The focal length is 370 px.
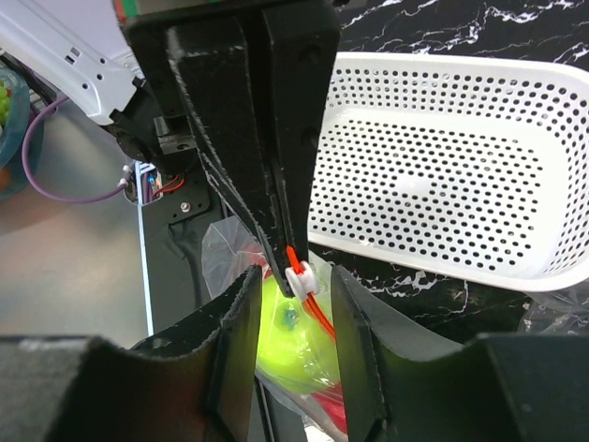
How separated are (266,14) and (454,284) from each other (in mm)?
361

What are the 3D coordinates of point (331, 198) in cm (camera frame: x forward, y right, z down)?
(46.8, 4.7, -2.9)

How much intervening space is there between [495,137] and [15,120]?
75.1cm

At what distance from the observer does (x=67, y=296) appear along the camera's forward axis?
529mm

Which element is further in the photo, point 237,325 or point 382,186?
point 382,186

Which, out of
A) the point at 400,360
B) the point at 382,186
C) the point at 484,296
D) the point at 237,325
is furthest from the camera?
the point at 382,186

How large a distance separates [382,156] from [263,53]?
37.8 centimetres

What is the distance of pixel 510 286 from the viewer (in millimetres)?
297

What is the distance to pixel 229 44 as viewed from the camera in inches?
3.99

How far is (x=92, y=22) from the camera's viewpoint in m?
0.65

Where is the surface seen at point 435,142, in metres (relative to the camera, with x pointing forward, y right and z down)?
(0.458, 0.178, -0.098)

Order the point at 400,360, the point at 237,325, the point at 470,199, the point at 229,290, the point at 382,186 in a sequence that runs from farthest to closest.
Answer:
the point at 382,186
the point at 470,199
the point at 229,290
the point at 237,325
the point at 400,360

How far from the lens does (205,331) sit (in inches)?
3.19

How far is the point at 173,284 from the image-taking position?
0.49m

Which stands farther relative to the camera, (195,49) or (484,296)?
(484,296)

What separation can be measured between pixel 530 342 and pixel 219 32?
10.3cm

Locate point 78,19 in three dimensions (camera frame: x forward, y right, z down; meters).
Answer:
(0.635, -0.373, -0.348)

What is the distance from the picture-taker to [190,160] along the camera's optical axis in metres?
0.53

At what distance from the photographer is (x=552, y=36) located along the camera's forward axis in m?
0.47

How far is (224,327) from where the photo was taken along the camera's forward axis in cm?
8.5

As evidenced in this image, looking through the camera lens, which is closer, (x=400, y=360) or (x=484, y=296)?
(x=400, y=360)

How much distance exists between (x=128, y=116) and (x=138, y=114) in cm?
1.1

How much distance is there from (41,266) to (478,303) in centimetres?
61.3
